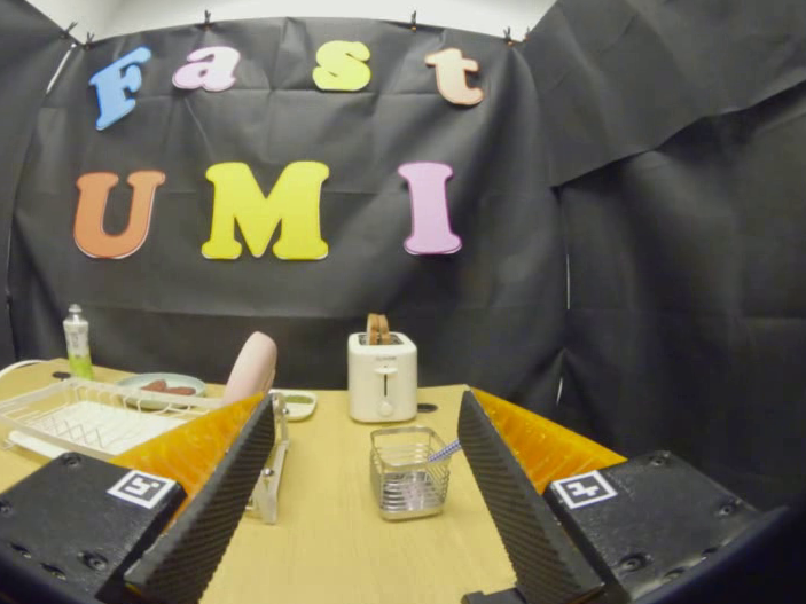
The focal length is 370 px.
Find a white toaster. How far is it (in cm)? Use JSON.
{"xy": [383, 377], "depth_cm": 59.5}
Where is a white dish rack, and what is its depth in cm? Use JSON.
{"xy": [86, 418], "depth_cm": 40.0}
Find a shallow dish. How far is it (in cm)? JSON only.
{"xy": [162, 384], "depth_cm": 67.4}
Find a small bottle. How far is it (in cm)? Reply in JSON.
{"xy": [77, 340], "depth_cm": 57.2}
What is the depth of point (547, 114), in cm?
103.8
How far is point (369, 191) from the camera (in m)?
0.999
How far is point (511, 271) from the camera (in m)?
1.007
